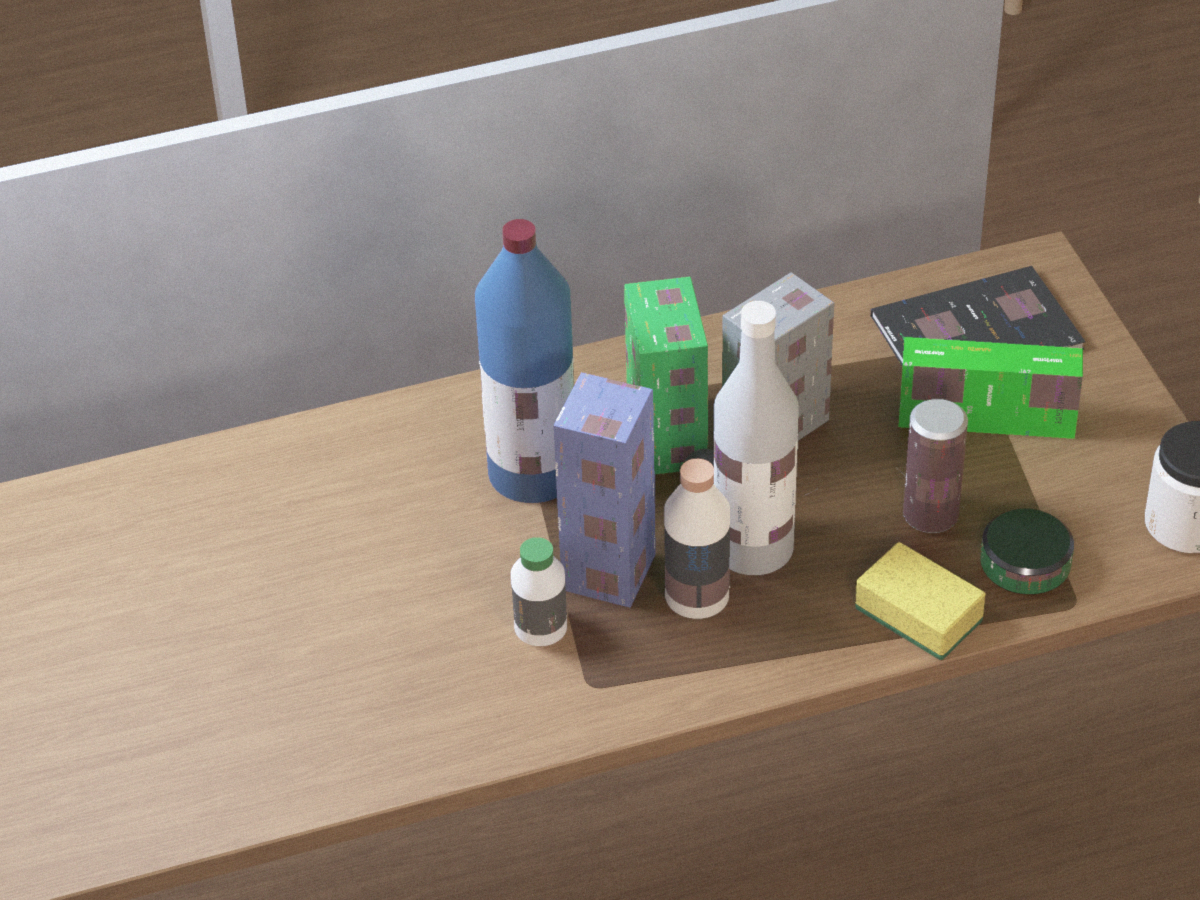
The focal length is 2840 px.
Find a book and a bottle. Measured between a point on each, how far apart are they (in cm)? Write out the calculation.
Book: pixel (981, 314), depth: about 289.5 cm
Bottle: pixel (539, 594), depth: about 256.3 cm
Offset across the image: about 51.9 cm
Depth offset = 289.5 - 256.3 = 33.2 cm
Distance = sqrt(offset across the image^2 + depth offset^2) = sqrt(51.9^2 + 33.2^2) = 61.6 cm
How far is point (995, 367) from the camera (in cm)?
273.3
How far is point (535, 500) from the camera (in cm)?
273.8
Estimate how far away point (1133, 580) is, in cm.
265.3
